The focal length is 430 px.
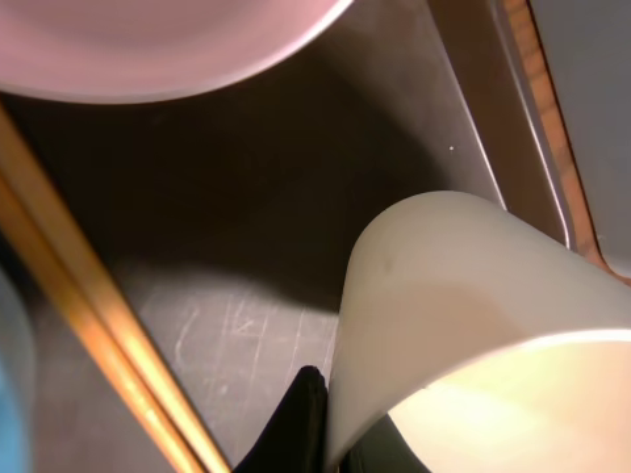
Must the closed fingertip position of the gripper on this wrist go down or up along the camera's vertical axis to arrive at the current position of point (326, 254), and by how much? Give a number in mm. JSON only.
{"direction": "up", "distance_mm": 28}

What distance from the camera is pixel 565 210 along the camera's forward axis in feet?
0.49

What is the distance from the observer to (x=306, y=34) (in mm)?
77

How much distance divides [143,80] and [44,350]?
0.09 metres

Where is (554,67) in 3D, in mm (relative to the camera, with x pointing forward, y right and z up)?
(151, 86, 61)

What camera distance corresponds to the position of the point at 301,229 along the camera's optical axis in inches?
5.46

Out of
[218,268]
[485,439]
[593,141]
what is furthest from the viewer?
[593,141]

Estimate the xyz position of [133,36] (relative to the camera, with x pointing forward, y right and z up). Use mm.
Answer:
(110, -47, 51)

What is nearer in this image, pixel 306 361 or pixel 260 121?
pixel 260 121

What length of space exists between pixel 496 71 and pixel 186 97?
0.10 metres

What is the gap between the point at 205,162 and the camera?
0.12m

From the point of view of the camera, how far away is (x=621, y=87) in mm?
136

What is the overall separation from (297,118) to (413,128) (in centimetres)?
4.0

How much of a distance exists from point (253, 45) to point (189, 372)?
0.10 metres

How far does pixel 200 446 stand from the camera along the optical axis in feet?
0.46

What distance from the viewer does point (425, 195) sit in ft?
0.47

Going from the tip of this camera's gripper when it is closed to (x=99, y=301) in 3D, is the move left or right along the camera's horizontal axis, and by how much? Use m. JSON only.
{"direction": "left", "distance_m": 0.062}

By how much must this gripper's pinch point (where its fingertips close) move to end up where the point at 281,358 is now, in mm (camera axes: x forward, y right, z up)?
(52, -13, -8)

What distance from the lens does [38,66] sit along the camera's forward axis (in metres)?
0.08

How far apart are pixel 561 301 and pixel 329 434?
0.04 m

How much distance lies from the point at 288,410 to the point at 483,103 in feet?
0.40

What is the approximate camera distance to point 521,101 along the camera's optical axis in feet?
0.45

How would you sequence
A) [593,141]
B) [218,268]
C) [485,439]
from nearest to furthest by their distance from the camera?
[485,439]
[218,268]
[593,141]

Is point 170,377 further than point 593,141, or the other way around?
point 593,141

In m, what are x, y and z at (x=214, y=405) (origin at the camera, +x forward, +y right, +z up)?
(0.143, -0.034, -0.057)

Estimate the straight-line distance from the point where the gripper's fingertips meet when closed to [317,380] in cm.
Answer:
1.2
